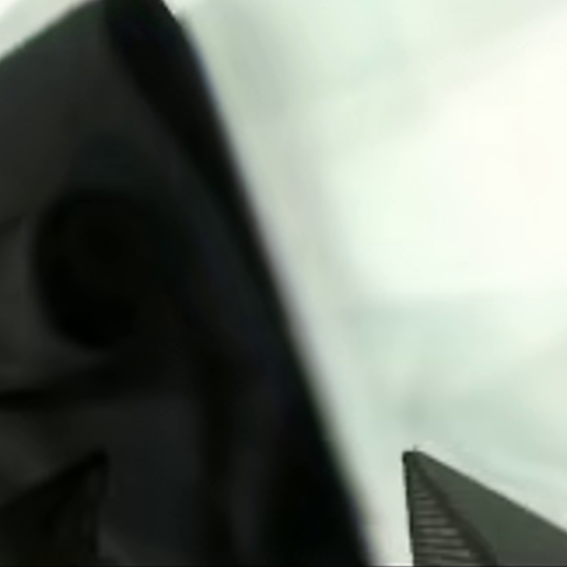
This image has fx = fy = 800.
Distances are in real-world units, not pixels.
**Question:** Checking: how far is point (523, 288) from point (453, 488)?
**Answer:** 1.9 inches

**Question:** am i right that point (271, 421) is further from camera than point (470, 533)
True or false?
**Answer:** True

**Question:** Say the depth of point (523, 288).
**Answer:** 5.6 inches

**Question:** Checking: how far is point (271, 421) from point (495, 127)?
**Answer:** 3.8 inches

